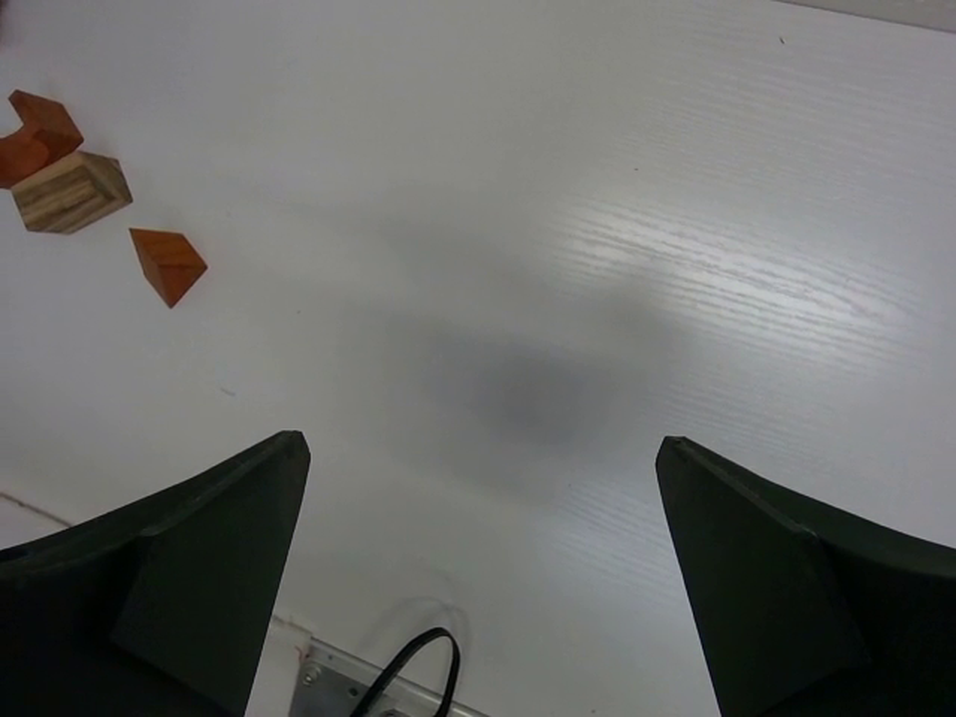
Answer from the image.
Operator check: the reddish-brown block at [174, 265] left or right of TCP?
left

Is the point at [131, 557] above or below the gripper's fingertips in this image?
below

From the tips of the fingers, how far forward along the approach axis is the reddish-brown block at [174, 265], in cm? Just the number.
19.4

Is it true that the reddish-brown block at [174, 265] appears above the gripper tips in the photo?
yes

